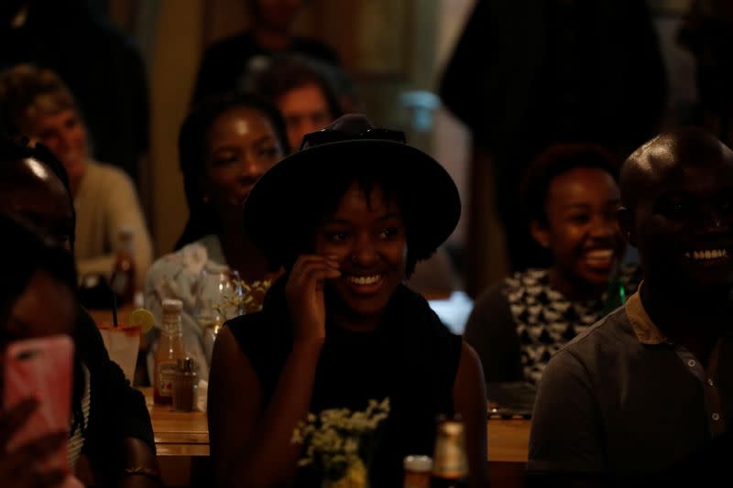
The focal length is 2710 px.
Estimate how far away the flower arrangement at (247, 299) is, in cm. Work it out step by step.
Edges: (218, 285), (271, 285)
Actual span ≈ 13.9 cm
Span in pixels = 271 - 218 = 53 px
Distance = focal length · actual span / span in pixels = 2710 · 13.9 / 53 = 710.7 cm
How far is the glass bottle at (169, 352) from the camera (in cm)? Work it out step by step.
Edges: (178, 300), (161, 405)
Actual span ≈ 27.2 cm
Span in pixels = √((178 - 161)² + (405 - 300)²) = 106 px
Distance = focal length · actual span / span in pixels = 2710 · 27.2 / 106 = 695.4 cm
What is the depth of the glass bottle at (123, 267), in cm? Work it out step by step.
Edges: (121, 227), (121, 305)
Actual span ≈ 30.0 cm
Span in pixels = 305 - 227 = 78 px
Distance = focal length · actual span / span in pixels = 2710 · 30.0 / 78 = 1042.3 cm
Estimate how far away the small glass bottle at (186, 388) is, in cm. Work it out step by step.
Edges: (186, 357), (183, 412)
Actual span ≈ 13.8 cm
Span in pixels = √((186 - 183)² + (412 - 357)²) = 55 px
Distance = focal length · actual span / span in pixels = 2710 · 13.8 / 55 = 680.0 cm
